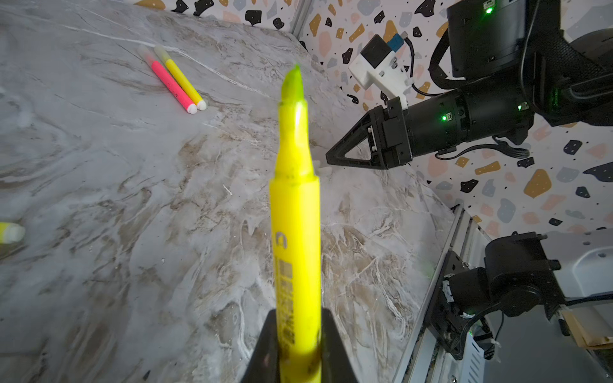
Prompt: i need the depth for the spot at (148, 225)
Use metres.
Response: The depth is 0.229 metres.

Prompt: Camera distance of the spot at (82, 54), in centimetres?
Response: Roughly 29.7 centimetres.

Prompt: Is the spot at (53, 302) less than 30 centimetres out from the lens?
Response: Yes

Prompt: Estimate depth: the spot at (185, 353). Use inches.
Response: Estimated at 7.6 inches.

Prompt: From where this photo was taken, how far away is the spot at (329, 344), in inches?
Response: Its depth is about 2.5 inches.

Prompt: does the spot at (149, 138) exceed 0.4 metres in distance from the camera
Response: No

